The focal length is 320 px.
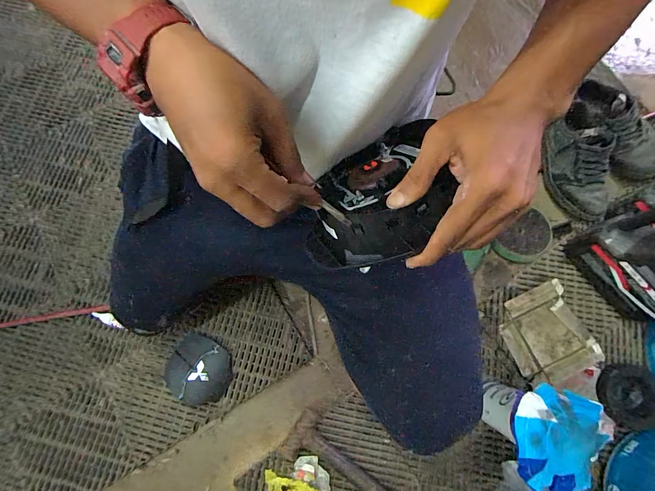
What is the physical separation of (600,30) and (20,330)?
103.8 centimetres

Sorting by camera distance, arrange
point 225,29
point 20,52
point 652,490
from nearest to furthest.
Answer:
1. point 225,29
2. point 652,490
3. point 20,52

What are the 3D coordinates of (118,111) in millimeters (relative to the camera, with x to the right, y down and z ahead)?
(-535, -342, 829)

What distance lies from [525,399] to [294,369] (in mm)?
419

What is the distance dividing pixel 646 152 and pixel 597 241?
0.277 metres

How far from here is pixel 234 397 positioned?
0.675 m

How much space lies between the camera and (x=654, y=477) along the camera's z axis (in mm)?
551

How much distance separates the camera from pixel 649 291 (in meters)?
0.602

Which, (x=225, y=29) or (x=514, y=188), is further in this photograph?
(x=514, y=188)

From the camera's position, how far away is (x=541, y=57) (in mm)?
255

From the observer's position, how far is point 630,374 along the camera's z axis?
0.671m

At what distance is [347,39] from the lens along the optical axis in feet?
0.772

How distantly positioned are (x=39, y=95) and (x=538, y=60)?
44.13 inches

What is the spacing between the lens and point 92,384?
678 mm

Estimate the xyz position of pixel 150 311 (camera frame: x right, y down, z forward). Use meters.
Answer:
(-0.306, 0.114, 0.562)

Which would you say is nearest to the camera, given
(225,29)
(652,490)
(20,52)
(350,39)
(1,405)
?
(225,29)

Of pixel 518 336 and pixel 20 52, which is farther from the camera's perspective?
pixel 20 52

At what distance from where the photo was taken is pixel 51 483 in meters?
0.644

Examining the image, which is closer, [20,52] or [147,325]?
[147,325]

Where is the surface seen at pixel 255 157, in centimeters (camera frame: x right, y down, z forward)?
(-4.9, -6.0, 22.3)

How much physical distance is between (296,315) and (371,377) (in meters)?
0.362

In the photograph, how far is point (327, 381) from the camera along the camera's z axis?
0.694 metres

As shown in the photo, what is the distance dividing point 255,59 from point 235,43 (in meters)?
0.017
